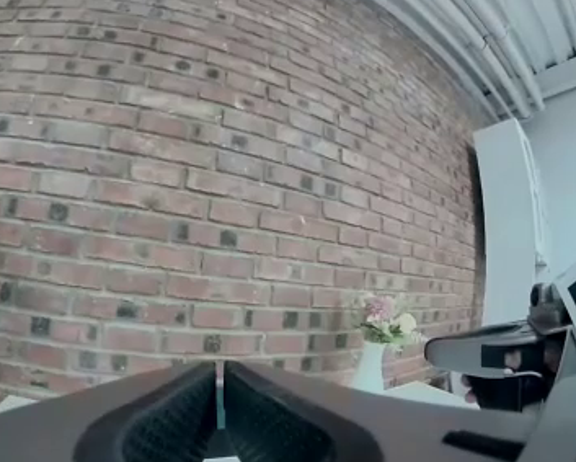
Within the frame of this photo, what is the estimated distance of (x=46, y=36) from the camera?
340 millimetres

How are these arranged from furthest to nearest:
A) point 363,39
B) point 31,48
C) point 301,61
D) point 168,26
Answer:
point 363,39, point 301,61, point 168,26, point 31,48

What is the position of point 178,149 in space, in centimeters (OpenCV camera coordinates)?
(-23.7, -18.9, 50.4)

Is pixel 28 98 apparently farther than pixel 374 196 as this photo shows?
No

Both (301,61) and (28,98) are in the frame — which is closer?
(28,98)

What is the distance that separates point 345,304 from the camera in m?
0.717

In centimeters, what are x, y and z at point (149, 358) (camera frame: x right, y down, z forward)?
(-27.6, 27.1, 42.1)

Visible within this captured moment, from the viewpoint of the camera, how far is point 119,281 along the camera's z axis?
0.408 m

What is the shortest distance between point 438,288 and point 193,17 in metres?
1.321

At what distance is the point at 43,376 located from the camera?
293 mm

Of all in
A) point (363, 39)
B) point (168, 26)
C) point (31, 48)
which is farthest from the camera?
point (363, 39)

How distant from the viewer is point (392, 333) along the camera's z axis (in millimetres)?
542

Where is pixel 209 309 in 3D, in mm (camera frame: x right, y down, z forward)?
(-166, 173, 504)

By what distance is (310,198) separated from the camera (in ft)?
2.248

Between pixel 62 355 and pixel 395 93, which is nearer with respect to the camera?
pixel 62 355

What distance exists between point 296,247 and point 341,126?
1.432ft

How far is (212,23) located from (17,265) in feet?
2.697

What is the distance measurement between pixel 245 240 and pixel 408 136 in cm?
86.4

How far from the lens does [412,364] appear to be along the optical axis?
893 millimetres

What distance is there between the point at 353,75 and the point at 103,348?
115.0cm

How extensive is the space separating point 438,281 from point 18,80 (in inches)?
60.74

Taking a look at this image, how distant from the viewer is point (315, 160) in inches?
28.04

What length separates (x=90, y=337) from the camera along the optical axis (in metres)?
0.362
